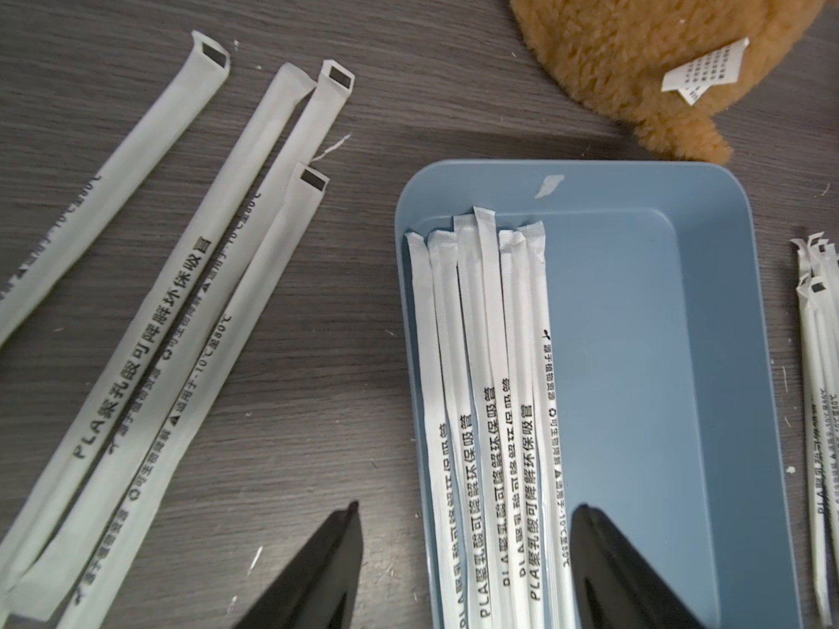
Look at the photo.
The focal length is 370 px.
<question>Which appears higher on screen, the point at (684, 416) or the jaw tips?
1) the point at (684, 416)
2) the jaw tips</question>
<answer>1) the point at (684, 416)</answer>
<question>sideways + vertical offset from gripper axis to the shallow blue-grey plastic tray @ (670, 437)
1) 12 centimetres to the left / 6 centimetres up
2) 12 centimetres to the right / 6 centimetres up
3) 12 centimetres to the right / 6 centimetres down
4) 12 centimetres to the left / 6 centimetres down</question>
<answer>3) 12 centimetres to the right / 6 centimetres down</answer>
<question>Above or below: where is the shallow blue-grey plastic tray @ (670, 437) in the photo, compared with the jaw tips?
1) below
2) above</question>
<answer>2) above</answer>
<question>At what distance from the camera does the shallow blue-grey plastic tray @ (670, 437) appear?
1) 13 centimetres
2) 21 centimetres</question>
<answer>2) 21 centimetres</answer>
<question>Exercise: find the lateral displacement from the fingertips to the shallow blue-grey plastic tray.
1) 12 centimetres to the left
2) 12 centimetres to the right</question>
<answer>2) 12 centimetres to the right</answer>
